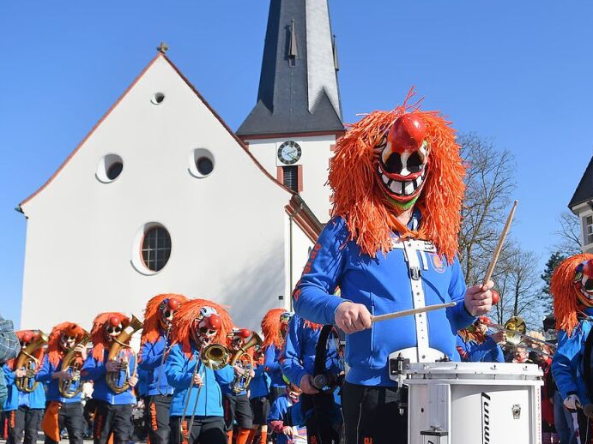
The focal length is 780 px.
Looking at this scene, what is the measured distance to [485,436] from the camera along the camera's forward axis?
3.00 metres

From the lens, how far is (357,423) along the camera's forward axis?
3.37 m

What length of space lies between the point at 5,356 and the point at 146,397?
15.0ft

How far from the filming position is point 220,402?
7.40 meters

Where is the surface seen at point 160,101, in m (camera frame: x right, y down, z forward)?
(-5.65, -5.03, 32.94)

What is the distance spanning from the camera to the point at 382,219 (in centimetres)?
368

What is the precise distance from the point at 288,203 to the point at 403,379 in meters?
27.1

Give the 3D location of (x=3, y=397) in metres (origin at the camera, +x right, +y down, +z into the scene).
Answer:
(-2.74, 1.64, 7.36)

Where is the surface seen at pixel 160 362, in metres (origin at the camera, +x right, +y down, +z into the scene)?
(-1.55, 1.60, 8.93)

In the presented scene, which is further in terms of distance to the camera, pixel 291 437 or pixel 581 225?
pixel 581 225

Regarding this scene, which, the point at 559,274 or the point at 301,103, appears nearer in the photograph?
the point at 559,274

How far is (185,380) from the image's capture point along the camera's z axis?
7.45 m

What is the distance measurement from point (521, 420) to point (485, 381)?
0.25 m

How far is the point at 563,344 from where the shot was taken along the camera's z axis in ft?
20.0

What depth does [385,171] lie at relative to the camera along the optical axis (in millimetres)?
3772

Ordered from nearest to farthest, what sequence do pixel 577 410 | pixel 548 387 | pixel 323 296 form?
pixel 323 296 → pixel 577 410 → pixel 548 387

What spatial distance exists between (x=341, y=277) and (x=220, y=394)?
4174 millimetres

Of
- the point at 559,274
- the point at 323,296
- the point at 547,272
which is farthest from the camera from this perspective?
the point at 547,272

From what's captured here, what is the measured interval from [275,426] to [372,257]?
3.49 meters

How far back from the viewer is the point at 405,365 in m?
3.24

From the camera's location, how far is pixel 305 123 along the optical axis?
129ft

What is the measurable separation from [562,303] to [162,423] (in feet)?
14.6

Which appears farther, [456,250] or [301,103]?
[301,103]
